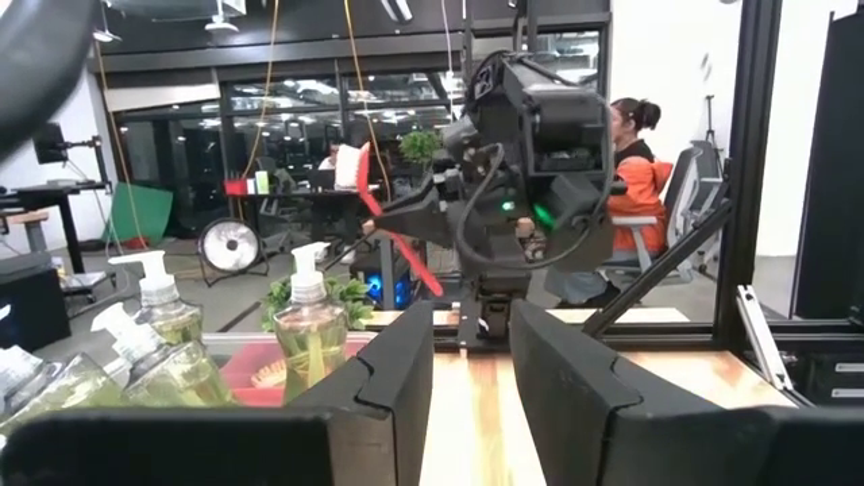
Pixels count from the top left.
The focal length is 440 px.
The sideways correction needed to align the end effector with the tray at pixel (x=249, y=363) is 21 centimeters to the left.
The distance between the lens and the tray at pixel (x=249, y=363) is 47 centimeters.
